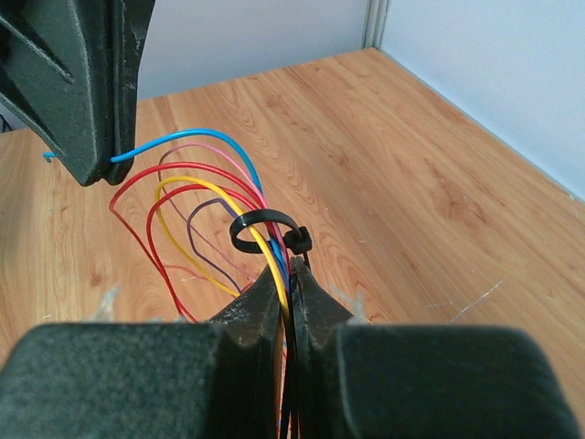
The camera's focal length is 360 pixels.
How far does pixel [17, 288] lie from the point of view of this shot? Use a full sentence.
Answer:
Measured from the camera, pixel [17, 288] is 383 mm away.
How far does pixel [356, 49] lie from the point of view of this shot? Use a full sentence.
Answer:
Measured from the camera, pixel [356, 49] is 788 mm away.
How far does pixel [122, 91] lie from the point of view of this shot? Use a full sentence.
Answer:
Measured from the camera, pixel [122, 91] is 127 mm away.
